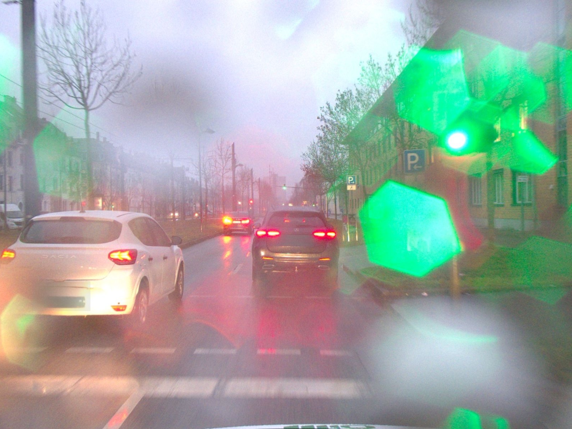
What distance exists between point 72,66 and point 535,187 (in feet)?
73.2

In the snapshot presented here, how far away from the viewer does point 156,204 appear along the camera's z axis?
673cm

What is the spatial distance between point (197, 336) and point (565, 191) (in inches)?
1040

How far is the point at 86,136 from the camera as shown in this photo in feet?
56.0

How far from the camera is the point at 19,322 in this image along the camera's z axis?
6.35 meters

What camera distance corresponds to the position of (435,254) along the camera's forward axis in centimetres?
1502

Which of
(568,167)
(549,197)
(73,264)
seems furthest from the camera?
(549,197)

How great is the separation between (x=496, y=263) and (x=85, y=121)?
1215cm

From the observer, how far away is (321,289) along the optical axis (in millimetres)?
11473

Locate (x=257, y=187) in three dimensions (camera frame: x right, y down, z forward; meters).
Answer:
(-0.57, -0.51, 11.50)

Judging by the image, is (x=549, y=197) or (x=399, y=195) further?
(x=549, y=197)

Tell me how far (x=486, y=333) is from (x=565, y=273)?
5428mm

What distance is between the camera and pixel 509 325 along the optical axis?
7459 mm

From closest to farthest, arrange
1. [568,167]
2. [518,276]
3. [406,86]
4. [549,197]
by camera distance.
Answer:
1. [518,276]
2. [406,86]
3. [568,167]
4. [549,197]

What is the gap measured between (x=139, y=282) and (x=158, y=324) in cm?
68

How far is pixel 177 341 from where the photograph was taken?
673 cm

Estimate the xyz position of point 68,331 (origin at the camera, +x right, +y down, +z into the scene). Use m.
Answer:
(-2.34, 1.20, 6.26)

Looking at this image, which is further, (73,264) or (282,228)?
(282,228)

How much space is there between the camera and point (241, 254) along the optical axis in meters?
11.4

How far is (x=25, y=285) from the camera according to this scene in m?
6.37

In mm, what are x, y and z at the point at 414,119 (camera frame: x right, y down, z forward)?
(3363, -2389, 15078)

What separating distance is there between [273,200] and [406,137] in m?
5.30

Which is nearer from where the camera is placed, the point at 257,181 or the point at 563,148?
the point at 257,181
